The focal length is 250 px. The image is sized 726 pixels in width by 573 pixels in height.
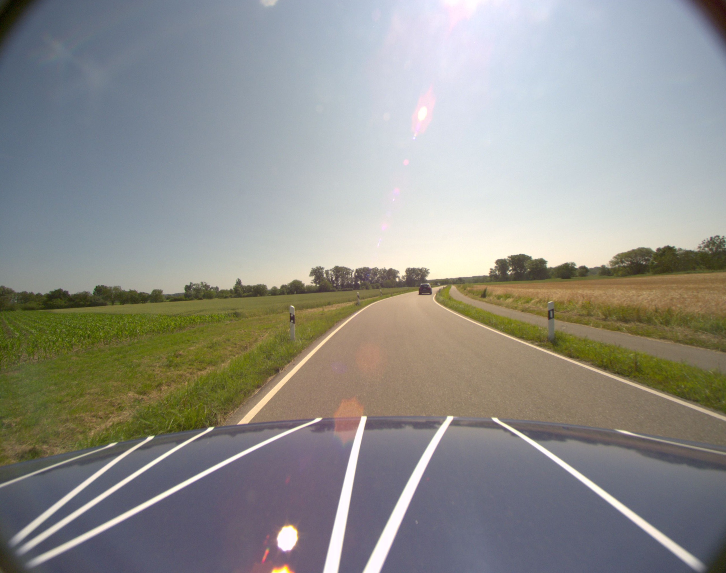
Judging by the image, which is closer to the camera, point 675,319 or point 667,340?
point 667,340

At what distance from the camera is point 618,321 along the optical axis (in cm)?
955

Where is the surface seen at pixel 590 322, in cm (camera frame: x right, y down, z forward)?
(899, 132, 1016)

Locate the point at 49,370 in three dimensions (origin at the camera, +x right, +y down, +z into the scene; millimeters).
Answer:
(-10133, 2612, 8195)

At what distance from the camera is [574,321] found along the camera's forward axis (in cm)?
1089

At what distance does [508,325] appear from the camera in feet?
31.3

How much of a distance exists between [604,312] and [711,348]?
4.24m

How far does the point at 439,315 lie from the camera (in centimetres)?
1375

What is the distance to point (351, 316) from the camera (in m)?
14.2

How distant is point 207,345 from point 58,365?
4.35 metres

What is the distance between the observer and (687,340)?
22.7 ft

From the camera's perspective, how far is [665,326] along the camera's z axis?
8.24 m

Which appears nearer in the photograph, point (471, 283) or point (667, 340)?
point (667, 340)

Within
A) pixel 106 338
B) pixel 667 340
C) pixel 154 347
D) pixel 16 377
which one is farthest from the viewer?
pixel 106 338

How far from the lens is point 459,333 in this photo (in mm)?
8840

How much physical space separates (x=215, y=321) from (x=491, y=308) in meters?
20.2

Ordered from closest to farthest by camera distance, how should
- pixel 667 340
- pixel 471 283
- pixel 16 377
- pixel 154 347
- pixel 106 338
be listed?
1. pixel 667 340
2. pixel 16 377
3. pixel 154 347
4. pixel 106 338
5. pixel 471 283

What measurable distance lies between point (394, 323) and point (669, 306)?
10.9 metres

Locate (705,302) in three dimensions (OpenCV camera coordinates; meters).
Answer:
(13.96, 0.55, 10.44)

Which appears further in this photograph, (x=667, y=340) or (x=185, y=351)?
(x=185, y=351)

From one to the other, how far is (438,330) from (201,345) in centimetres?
994

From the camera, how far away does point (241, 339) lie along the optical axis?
472 inches

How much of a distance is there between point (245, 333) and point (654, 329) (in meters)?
16.4
